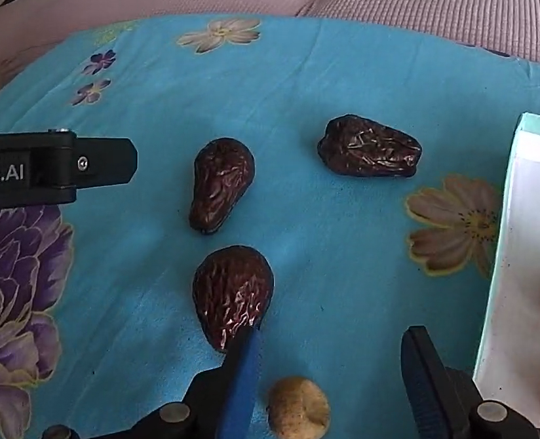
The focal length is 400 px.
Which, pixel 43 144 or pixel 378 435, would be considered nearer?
pixel 43 144

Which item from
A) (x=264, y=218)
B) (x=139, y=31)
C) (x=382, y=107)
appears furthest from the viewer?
(x=139, y=31)

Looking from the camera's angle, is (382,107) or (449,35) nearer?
(382,107)

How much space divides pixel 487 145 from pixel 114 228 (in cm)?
23.1

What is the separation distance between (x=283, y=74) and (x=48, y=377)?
26.3cm

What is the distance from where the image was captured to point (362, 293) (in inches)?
6.85

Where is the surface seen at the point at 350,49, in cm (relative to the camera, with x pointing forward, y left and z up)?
(31.2, -6.4, 14.4)

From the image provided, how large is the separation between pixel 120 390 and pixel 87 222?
114 mm

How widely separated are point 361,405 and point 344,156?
0.409 feet

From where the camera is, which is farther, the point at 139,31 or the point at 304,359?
the point at 139,31

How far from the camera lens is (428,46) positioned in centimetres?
30.0

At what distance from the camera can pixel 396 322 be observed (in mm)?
161

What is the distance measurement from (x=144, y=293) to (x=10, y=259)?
0.372 ft

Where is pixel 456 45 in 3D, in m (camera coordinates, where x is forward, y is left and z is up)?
(0.300, -0.157, 0.155)

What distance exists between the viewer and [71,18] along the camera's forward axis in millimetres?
642

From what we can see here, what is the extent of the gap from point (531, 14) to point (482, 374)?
40.6 centimetres

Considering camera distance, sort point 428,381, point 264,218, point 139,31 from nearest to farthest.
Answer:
point 428,381 → point 264,218 → point 139,31

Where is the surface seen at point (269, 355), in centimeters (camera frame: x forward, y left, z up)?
(16.2, 0.1, -5.7)

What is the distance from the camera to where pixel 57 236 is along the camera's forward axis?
9.08 inches

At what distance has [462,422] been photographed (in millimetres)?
68

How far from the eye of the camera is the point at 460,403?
0.244 feet

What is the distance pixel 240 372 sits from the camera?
0.10 metres

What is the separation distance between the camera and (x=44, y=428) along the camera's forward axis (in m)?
0.15
